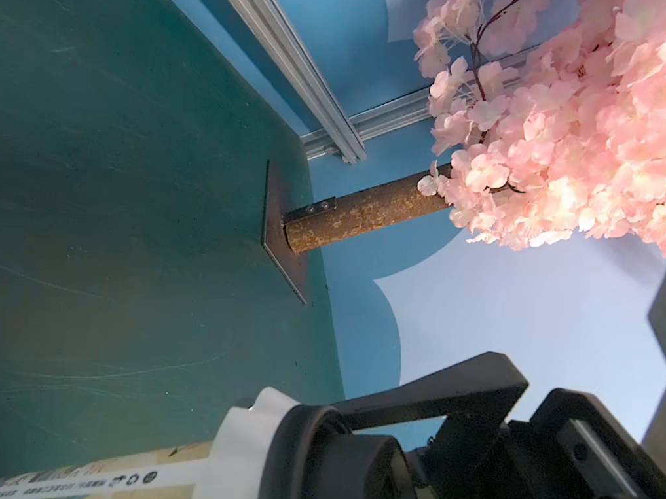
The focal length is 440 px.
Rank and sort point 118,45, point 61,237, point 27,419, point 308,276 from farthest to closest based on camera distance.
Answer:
point 308,276 → point 118,45 → point 61,237 → point 27,419

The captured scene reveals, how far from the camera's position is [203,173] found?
407mm

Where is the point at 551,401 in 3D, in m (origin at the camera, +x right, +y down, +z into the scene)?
(0.074, 0.050, 0.160)

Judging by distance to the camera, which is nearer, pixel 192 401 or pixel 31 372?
pixel 31 372

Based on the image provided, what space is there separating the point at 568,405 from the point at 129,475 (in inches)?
5.67

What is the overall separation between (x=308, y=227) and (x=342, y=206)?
0.049 m

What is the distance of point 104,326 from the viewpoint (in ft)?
0.832

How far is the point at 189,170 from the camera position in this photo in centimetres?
38.3

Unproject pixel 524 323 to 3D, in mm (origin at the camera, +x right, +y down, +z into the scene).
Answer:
(284, 110, 713)

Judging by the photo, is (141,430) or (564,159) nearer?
(141,430)

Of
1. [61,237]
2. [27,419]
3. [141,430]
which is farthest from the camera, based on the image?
[141,430]

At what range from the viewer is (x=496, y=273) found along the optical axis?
72.6cm

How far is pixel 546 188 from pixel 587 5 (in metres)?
0.181

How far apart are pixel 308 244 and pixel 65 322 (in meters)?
0.370

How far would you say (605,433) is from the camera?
14.9cm

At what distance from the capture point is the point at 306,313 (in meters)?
0.596

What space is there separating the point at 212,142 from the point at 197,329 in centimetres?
18.2

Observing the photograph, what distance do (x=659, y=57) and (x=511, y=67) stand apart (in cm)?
19.8

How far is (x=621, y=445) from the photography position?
143 mm

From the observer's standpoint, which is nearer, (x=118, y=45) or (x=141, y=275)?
(x=141, y=275)

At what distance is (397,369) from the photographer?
75.2 centimetres

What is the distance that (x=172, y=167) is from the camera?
35.9 cm

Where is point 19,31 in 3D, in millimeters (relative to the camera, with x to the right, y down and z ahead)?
(-180, -116, 240)
